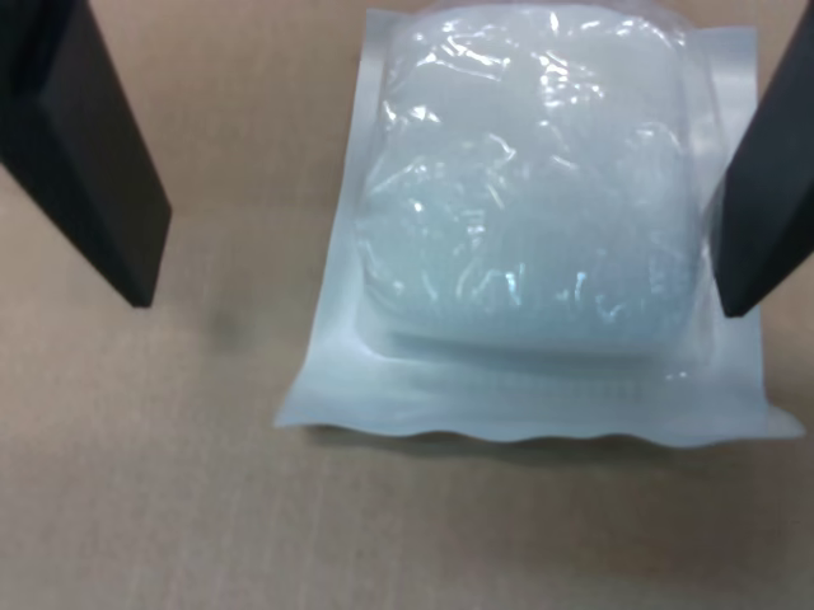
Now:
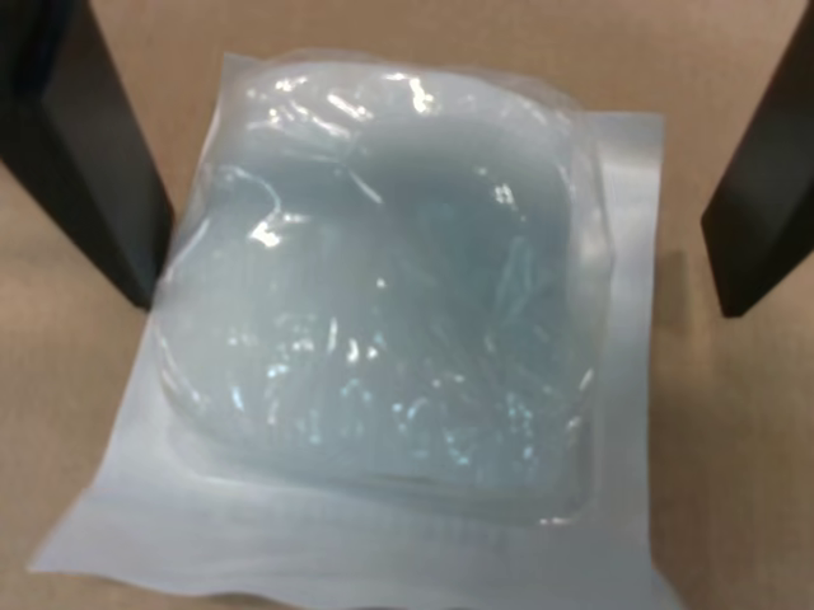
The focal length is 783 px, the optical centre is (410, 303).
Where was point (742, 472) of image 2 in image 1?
out of view
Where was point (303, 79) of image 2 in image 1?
[457, 20]
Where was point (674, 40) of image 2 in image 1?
out of view
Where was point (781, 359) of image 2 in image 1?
out of view
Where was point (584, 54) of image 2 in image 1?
out of view
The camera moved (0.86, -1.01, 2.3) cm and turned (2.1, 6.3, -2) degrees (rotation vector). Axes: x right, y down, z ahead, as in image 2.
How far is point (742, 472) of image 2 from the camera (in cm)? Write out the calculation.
In image 1: out of view, so can't triangulate
Depth ≈ 11.3 cm
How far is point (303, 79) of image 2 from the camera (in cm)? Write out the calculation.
In image 1: (457, 20)
Lens distortion: small
With the camera's turn undone = (457, 20) rotated by (-2.1, -6.3, 2) degrees = (380, 53)
Disparity in x = 380 - 303 = 77 px
Pixels from centre = 380 - 410 = -30 px
Depth = (focal length × move right - pixels from centre × move ahead) / disparity = (783 × 0.86 - (-30) × 2.3) / 77 = (673.38 - (-69)) / 77 = 742.38 / 77 = 9.6 cm
